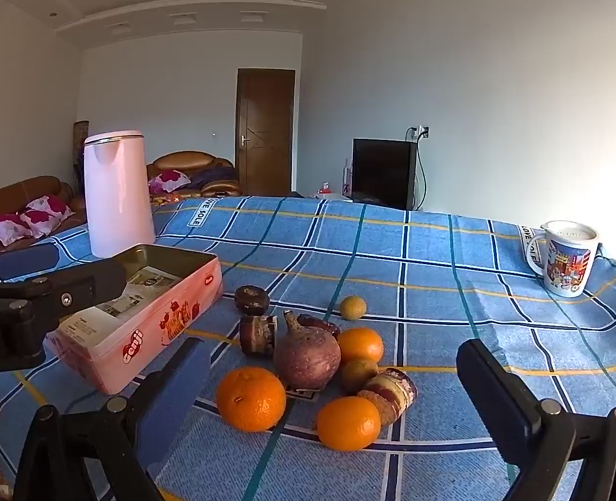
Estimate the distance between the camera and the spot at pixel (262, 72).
About 3.95 m.
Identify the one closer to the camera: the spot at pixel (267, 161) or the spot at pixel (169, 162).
The spot at pixel (169, 162).
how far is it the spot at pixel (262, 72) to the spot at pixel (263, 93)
About 0.35 m.
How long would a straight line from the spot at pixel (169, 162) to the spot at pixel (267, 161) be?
About 1.54 m.
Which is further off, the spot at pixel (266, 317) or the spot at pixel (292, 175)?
The spot at pixel (292, 175).
